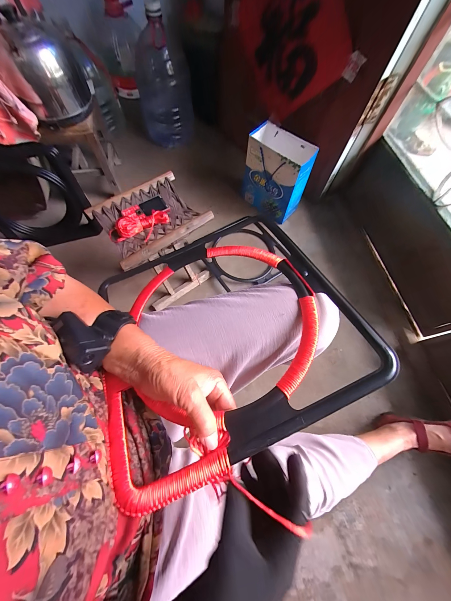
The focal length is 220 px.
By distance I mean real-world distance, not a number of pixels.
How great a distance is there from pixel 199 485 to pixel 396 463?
2.465 ft

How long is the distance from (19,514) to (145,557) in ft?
0.522

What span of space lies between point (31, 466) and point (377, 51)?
3.425 ft

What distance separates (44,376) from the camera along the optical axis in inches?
7.36

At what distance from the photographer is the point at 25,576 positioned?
0.139 metres

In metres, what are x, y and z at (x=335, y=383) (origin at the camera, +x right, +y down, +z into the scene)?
(0.381, 0.287, 0.770)

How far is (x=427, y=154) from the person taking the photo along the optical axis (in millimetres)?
1197

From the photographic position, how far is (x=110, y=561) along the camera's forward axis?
197 millimetres

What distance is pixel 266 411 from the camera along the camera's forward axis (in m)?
0.243

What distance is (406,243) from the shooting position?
1.033m

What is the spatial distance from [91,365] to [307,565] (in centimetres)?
78.8

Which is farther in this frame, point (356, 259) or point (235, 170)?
point (235, 170)

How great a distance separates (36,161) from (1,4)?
35.9 centimetres

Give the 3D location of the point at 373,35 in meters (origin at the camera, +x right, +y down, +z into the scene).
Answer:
(0.381, -0.683, 0.576)

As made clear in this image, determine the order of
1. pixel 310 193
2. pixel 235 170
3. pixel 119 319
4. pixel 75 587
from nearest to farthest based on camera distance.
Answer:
pixel 75 587
pixel 119 319
pixel 310 193
pixel 235 170

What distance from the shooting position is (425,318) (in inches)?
45.01

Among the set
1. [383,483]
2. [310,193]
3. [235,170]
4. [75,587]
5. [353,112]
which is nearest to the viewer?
[75,587]

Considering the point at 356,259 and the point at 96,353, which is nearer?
the point at 96,353

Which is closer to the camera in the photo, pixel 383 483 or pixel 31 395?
pixel 31 395

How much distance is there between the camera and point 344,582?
56.3 centimetres

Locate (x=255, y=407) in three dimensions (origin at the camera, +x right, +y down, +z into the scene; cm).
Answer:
(3.3, 11.9, 24.7)

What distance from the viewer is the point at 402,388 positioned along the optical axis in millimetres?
742

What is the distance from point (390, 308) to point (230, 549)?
2.929ft
